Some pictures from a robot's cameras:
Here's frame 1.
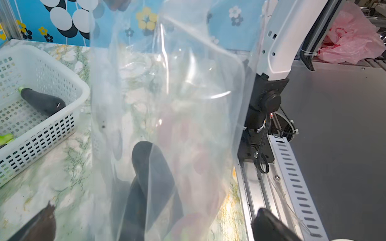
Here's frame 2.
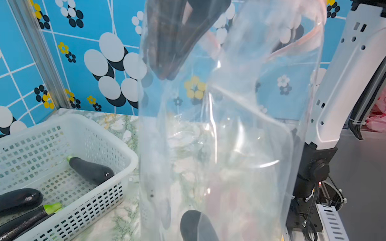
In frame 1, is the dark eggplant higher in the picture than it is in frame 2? yes
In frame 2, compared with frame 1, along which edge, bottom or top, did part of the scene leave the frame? bottom
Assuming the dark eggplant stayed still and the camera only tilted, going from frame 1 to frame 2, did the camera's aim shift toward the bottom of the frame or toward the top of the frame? toward the top of the frame
